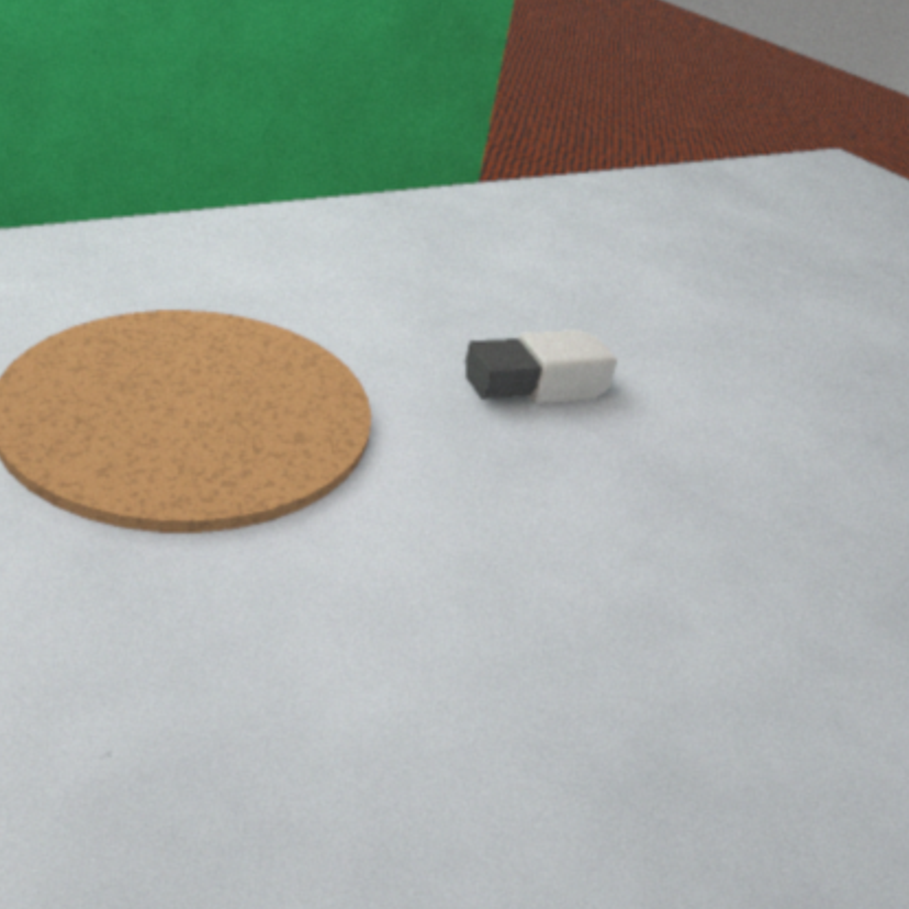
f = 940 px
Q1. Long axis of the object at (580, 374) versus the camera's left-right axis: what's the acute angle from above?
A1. 23°

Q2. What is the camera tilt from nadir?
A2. 54°

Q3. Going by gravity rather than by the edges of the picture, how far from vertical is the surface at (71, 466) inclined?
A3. 90°

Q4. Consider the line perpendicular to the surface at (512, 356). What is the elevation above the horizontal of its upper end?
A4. 90°

